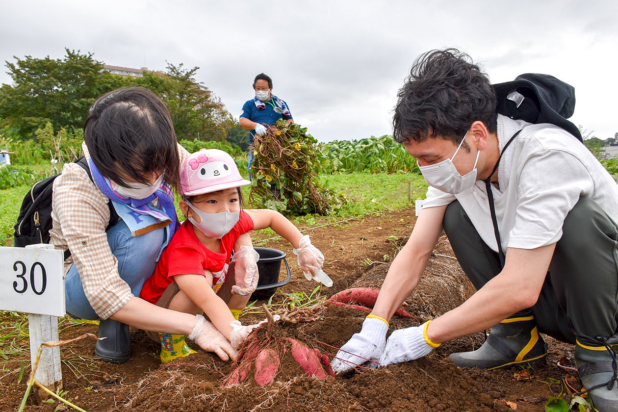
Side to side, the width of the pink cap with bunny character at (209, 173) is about 0.19 meters.
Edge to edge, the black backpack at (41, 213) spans 0.31 meters.
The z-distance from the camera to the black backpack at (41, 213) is 1.54 meters.
